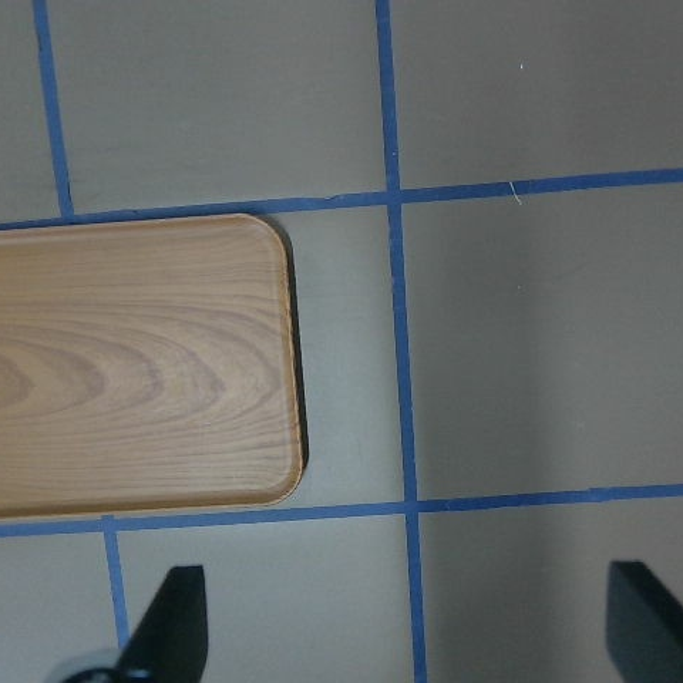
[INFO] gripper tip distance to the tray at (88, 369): 40 cm
